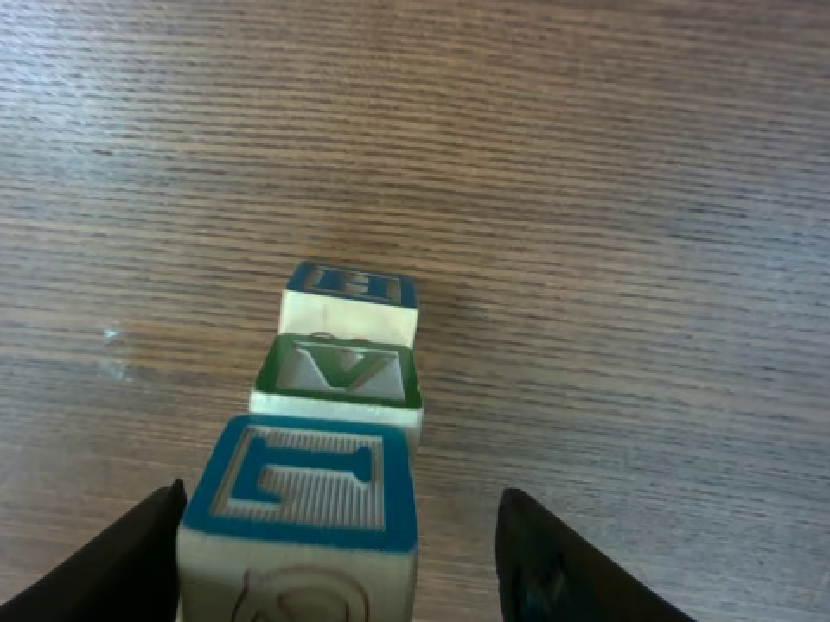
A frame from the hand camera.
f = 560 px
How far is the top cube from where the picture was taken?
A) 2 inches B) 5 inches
B
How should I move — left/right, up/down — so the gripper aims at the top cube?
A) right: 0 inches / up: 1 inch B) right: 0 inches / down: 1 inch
A
